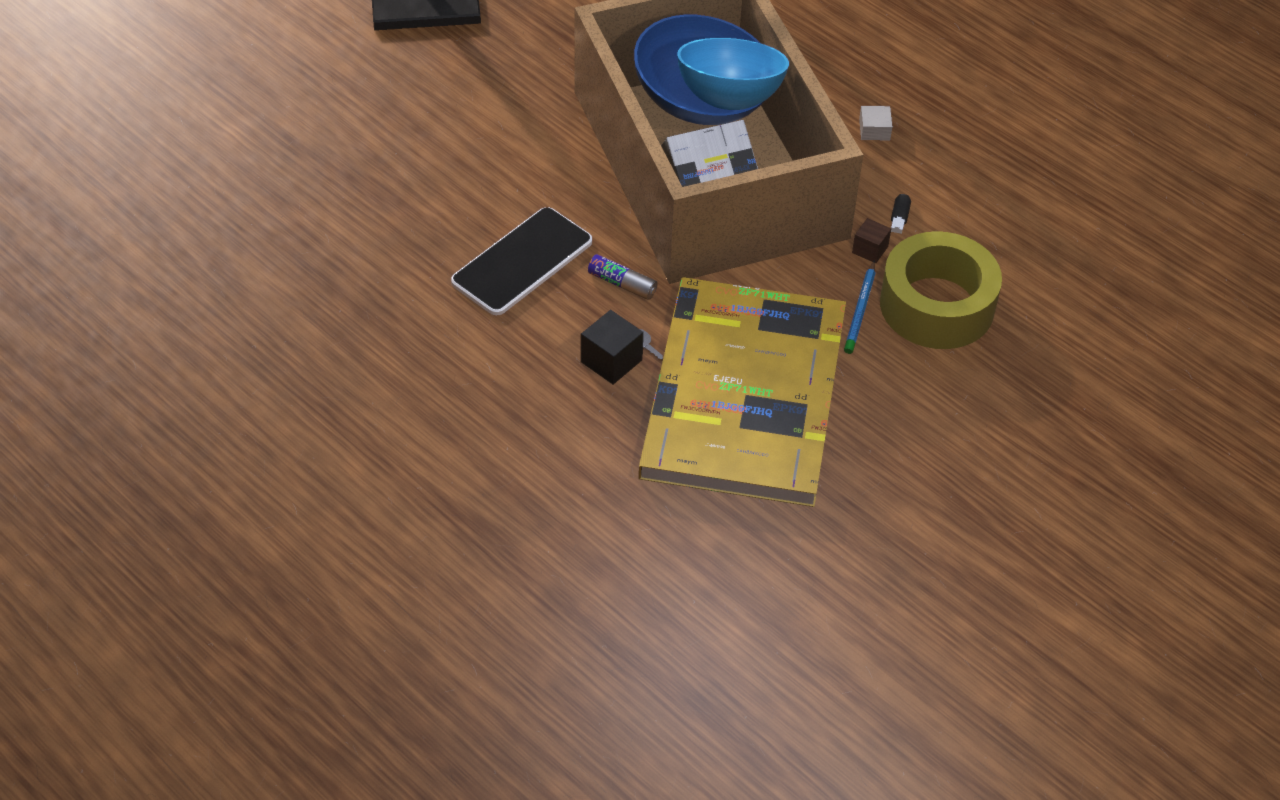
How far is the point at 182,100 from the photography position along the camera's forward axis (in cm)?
221.4

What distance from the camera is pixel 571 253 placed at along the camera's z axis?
2.074m

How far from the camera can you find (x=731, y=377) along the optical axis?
77.10 inches

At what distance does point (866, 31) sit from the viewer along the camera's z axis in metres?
2.316

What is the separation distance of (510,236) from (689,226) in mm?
199

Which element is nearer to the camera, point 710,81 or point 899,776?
point 899,776

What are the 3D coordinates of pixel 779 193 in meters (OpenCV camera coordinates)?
(0.138, -0.204, 2.015)

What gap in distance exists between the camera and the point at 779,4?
2342 mm

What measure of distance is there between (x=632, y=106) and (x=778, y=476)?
1.393 ft

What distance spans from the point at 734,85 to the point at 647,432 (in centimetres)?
37.6

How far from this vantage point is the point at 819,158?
201.0cm

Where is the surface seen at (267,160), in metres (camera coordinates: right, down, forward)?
(-0.395, -0.254, 2.159)

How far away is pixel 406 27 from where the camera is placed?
2295 millimetres

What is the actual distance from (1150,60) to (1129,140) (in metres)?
0.138

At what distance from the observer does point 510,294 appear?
203.6 cm

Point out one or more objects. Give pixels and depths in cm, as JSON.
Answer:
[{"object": "plug", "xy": [900, 212], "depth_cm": 211.8}]

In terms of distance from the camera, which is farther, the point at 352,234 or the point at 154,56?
the point at 154,56

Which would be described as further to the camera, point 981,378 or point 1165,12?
point 1165,12
